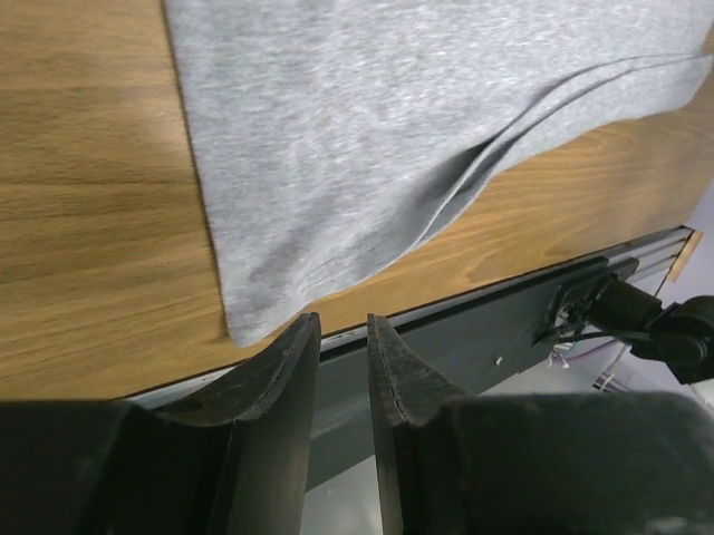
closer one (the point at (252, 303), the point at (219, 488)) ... point at (219, 488)
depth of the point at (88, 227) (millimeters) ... 143
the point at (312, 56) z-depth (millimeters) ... 159
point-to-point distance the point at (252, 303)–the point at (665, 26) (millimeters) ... 350
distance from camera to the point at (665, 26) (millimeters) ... 312
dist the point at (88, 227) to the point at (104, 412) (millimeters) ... 126
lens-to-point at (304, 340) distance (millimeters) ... 122
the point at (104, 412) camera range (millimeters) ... 39
